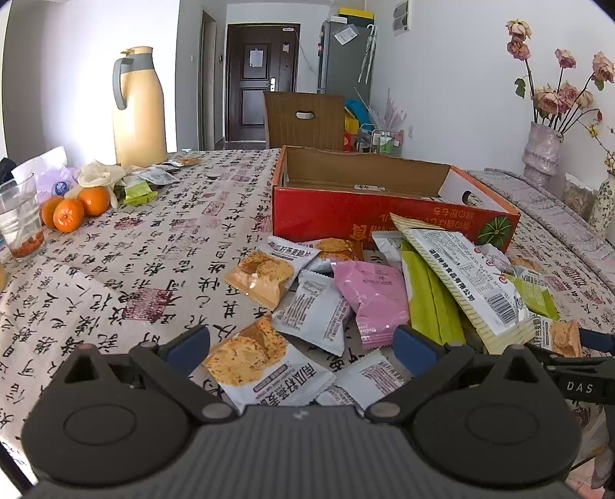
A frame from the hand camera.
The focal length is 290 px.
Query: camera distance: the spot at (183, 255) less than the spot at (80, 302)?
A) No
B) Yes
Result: A) No
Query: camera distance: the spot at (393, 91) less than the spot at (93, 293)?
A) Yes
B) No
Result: B) No
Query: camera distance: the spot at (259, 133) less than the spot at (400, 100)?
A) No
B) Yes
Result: A) No
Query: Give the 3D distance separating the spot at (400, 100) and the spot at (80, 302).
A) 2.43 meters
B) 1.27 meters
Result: A) 2.43 meters
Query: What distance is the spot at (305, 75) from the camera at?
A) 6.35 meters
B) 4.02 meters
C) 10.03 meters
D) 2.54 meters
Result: B) 4.02 meters
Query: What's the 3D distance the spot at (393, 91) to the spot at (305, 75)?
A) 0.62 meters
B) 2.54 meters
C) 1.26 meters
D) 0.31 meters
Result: B) 2.54 meters
